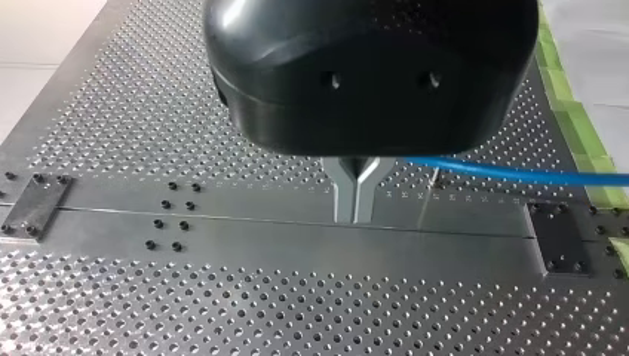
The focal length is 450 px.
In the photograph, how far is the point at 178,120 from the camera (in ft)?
2.16

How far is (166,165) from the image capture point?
602 millimetres

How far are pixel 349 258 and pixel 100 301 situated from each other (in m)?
0.27

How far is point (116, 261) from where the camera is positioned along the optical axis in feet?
1.66

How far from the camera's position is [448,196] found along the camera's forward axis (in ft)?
1.89

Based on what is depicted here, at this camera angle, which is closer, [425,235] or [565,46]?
[425,235]

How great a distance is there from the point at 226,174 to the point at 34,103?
1.100 ft

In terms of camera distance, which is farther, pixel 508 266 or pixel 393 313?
pixel 508 266

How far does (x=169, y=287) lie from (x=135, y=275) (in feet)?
0.14

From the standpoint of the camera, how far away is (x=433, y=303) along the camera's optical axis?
479mm

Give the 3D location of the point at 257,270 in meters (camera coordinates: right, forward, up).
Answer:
(-0.069, 0.502, -0.088)

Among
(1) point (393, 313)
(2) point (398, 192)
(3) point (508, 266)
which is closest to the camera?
(1) point (393, 313)

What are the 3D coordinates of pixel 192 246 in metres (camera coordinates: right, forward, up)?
(-0.147, 0.519, -0.063)

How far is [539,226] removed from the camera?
21.35 inches

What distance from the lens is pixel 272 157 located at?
0.61 metres

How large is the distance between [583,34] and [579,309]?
591 millimetres

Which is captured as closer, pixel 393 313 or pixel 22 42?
pixel 393 313

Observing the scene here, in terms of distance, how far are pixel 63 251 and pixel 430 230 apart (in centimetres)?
42.5

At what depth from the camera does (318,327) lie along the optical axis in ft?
1.51

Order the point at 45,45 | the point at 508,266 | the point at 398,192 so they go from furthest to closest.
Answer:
1. the point at 45,45
2. the point at 398,192
3. the point at 508,266

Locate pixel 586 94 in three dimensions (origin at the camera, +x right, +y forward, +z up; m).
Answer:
(0.423, 0.716, 0.155)

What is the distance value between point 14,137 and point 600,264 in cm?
77.1

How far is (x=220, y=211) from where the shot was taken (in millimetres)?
553
